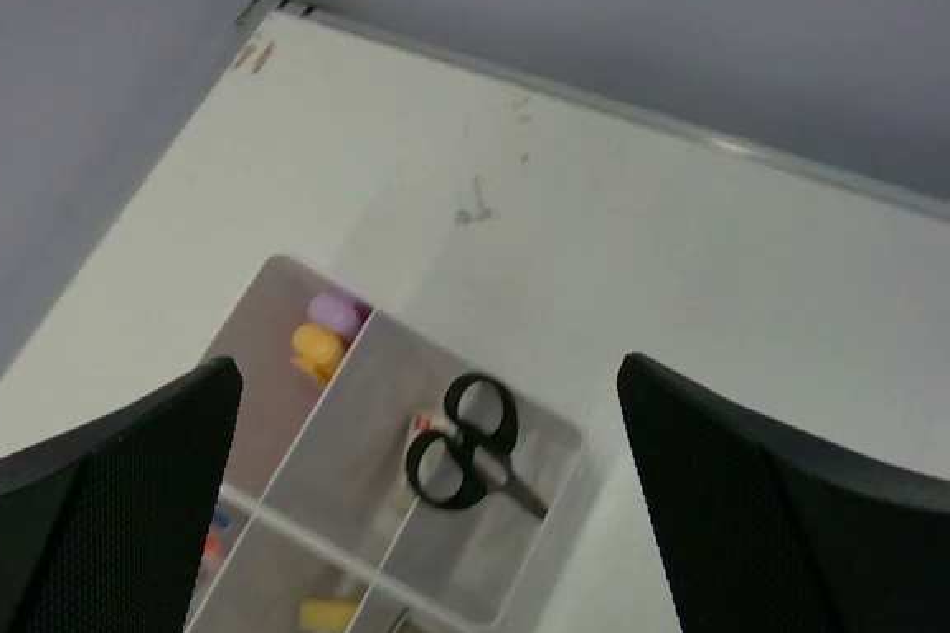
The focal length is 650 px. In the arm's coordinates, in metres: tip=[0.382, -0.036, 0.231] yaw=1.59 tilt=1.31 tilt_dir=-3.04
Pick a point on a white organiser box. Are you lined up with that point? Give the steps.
White organiser box: pixel (317, 452)
Spot straight below the gripper: (540, 460)
Offset right in the image: about -0.090 m
Offset up in the image: about 0.002 m
Image right, in the arm's axes = (cos(yaw), sin(yaw)) = (cos(1.59), sin(1.59)) = (-0.019, 1.000)
Image up, in the arm's axes = (-sin(yaw), cos(yaw)) = (-1.000, -0.019)
Move = offset right * image right + offset up * image up = -0.090 * (-0.019, 1.000) + 0.002 * (-1.000, -0.019) = (0.000, -0.090) m
New position = tip + move = (0.382, -0.036) + (0.000, -0.090) = (0.382, -0.126) m
Distance to move = sqrt(0.000^2 + (-0.090)^2) = 0.090 m
Lined up (within 0.02 m)? 0.090 >= 0.02, so no
